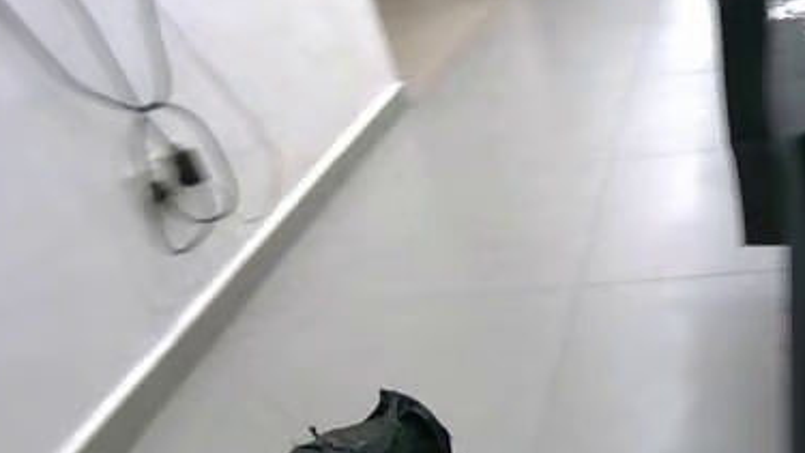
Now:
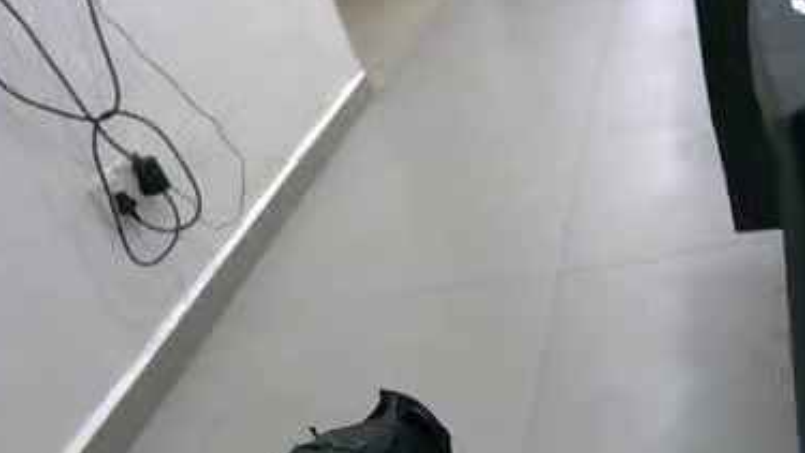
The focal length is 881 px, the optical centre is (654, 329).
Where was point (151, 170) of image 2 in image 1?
[191, 162]
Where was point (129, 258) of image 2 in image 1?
[162, 245]
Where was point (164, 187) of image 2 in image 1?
[202, 179]
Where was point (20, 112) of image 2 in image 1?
[74, 98]
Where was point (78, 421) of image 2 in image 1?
[101, 398]
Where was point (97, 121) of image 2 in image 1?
[146, 111]
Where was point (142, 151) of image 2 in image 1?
[186, 143]
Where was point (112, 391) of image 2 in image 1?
[136, 372]
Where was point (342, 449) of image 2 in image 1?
on the gripper
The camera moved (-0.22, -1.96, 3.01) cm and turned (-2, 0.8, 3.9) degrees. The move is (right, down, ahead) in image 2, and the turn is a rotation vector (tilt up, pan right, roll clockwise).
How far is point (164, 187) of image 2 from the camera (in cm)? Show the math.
Match in image 1: (202, 179)
Lens distortion: small
With the camera's turn undone = (202, 179) rotated by (2, -0.8, -3.9) degrees = (173, 178)
Disparity in x = 173 - 164 = 9 px, too small to triangulate
Depth: about 144.2 cm
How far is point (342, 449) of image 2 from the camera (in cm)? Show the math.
Match in image 1: it moves with the camera, so can't triangulate
Depth: about 8.9 cm
